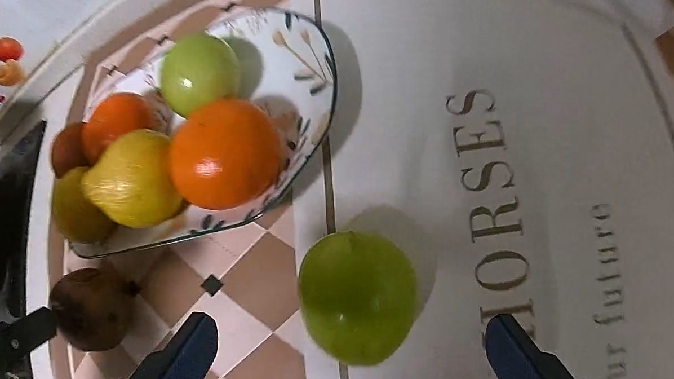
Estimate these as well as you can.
Taking depth into account, the green fruit at (357, 282) and the oval patterned plate at (285, 53) are 16 cm apart.
Side to side, the width of the green fruit at (357, 282) is about 5 cm.
The estimated depth of the green fruit at (357, 282) from the camera is 14 cm.
